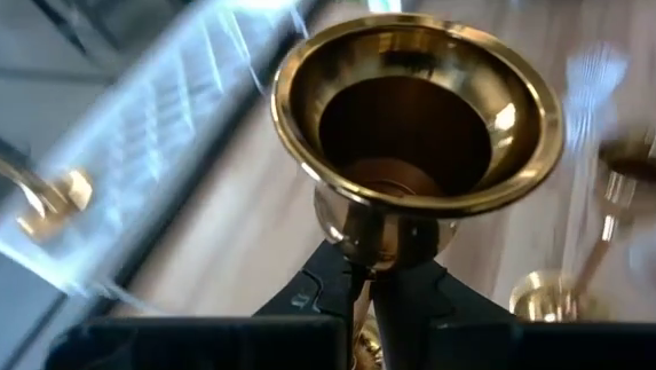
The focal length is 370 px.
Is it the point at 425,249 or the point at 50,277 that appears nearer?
the point at 425,249

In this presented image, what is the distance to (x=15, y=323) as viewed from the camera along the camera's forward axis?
5.588 feet

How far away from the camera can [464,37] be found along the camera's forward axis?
0.263 feet

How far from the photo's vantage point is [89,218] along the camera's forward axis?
0.301 metres

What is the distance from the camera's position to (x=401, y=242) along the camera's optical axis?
72 millimetres

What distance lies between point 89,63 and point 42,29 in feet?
4.313

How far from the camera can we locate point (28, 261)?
0.911 ft

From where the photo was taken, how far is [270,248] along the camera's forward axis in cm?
40.7

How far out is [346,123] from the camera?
0.294 feet

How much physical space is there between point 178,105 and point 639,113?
1.484 ft

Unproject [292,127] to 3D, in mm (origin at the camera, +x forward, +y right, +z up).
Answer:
(65, -6, 10)

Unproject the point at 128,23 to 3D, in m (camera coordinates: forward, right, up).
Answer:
(3.366, -1.832, 1.485)

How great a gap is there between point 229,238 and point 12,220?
0.199 m

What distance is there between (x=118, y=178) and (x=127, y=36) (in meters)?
3.544

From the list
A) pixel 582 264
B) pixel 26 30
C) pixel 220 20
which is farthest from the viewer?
pixel 26 30

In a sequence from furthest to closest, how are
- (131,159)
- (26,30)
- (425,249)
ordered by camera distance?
(26,30) > (131,159) > (425,249)

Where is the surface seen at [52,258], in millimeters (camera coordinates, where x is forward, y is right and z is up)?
(281, -212, -56)

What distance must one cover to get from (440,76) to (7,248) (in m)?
0.358

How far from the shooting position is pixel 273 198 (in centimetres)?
44.7

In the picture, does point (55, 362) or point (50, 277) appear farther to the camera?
point (50, 277)

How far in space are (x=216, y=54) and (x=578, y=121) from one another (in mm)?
386

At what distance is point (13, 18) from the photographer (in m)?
3.924

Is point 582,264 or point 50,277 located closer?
point 50,277
